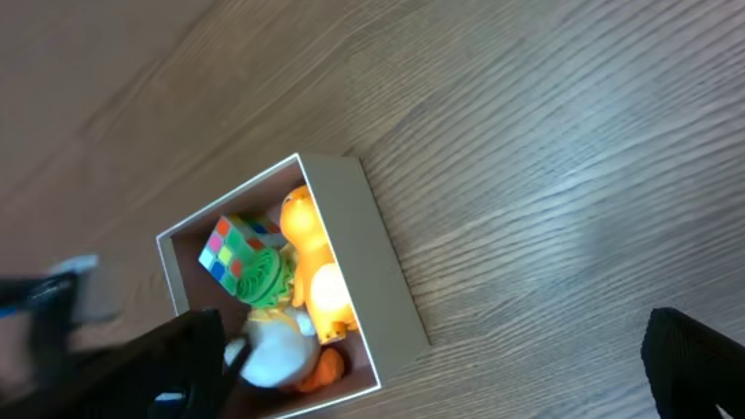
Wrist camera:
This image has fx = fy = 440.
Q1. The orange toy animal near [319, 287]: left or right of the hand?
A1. left

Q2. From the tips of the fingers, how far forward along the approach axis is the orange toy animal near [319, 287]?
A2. 22cm

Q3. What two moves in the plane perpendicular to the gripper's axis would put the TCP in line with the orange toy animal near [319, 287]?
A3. left by 9cm / down by 17cm

